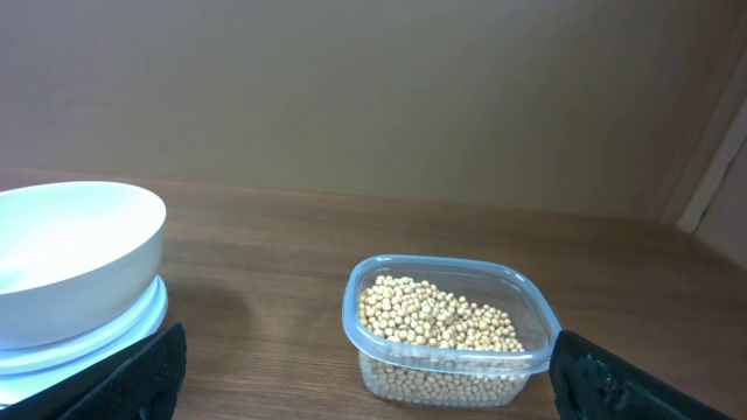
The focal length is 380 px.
### Turned upside down by a half turn, would the image show the bowl at (82, 228) in its right half?
yes

### Which side of the bowl at (82, 228) do I nudge, left or right, so it ends up closer to the middle of the image?
left

